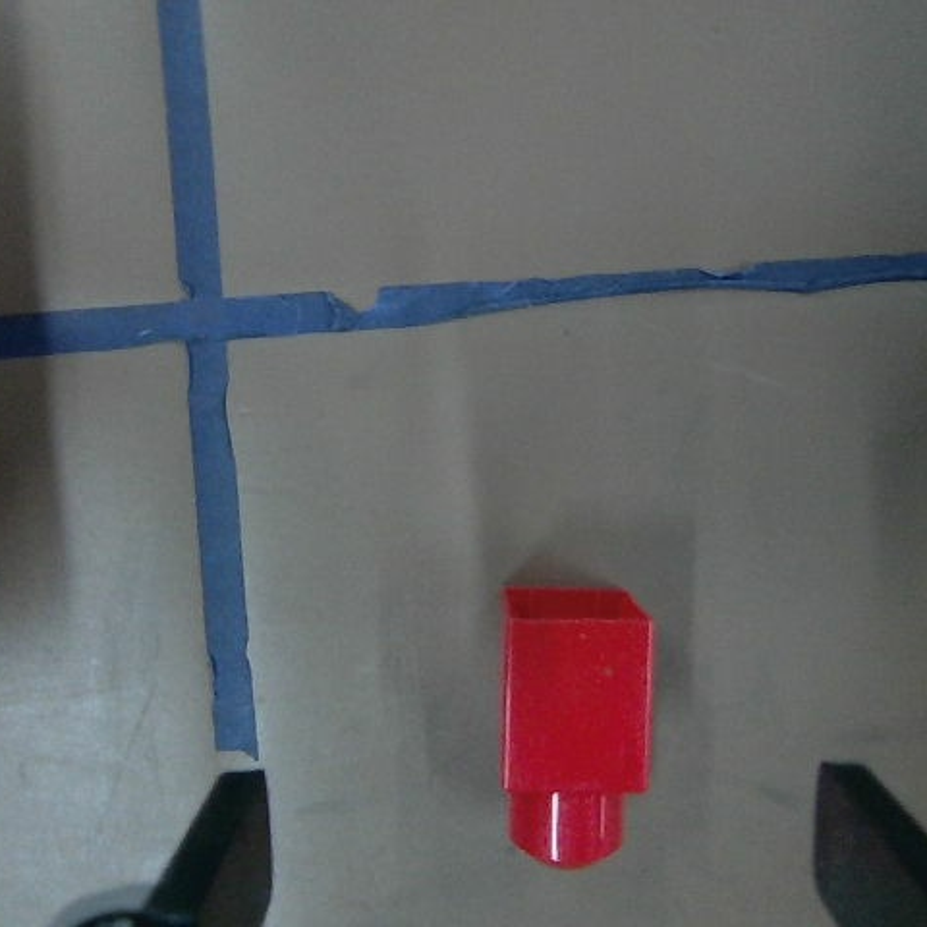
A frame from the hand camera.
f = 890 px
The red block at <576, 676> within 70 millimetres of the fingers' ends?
yes
